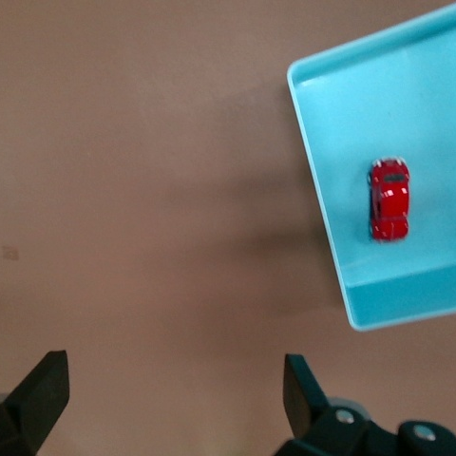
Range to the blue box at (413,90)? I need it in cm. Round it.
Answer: About 45 centimeters.
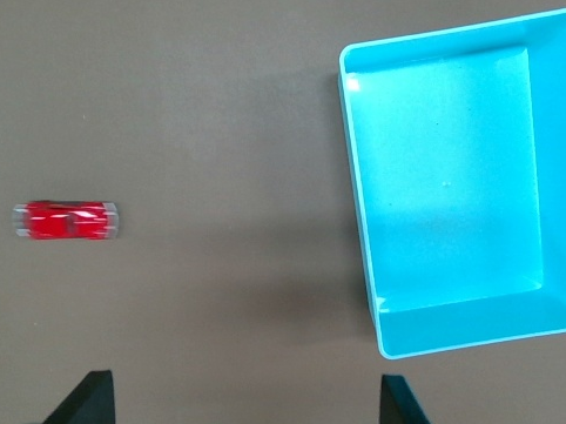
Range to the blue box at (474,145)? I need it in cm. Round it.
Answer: About 54 centimeters.
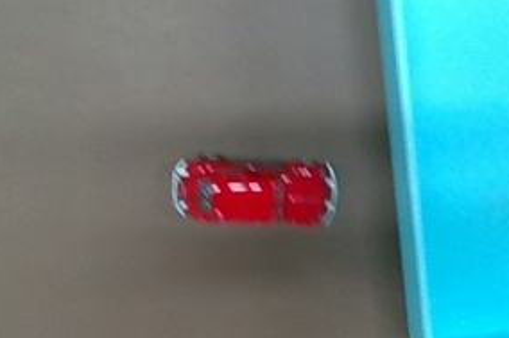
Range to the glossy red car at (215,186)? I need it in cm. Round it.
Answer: About 48 centimeters.
